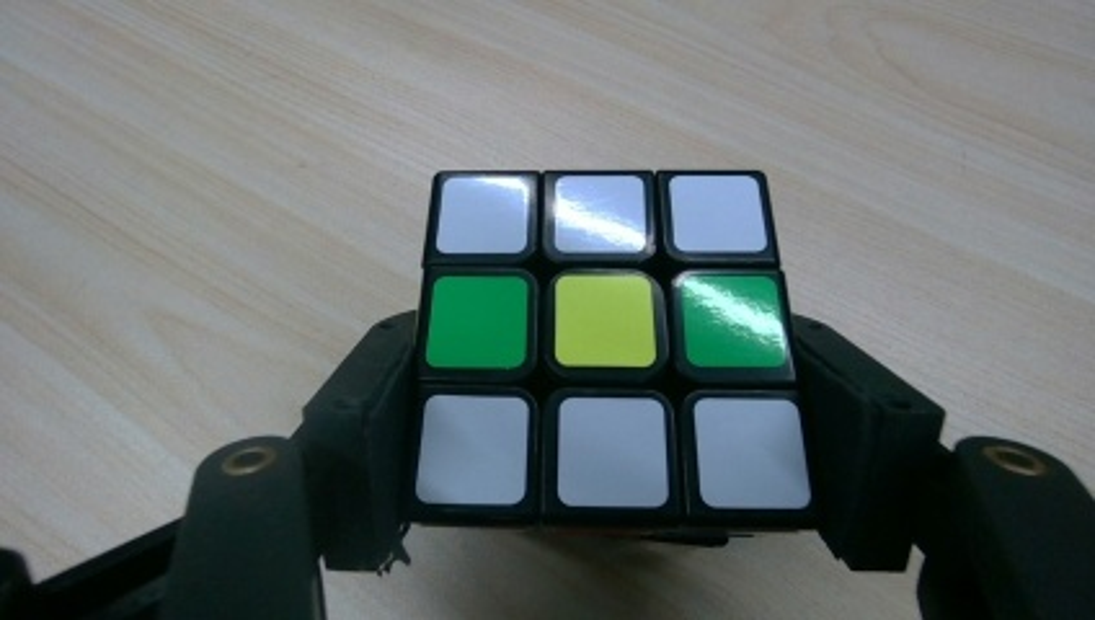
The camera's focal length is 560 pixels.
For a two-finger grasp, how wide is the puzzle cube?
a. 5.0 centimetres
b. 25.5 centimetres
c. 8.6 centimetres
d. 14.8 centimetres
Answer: a.
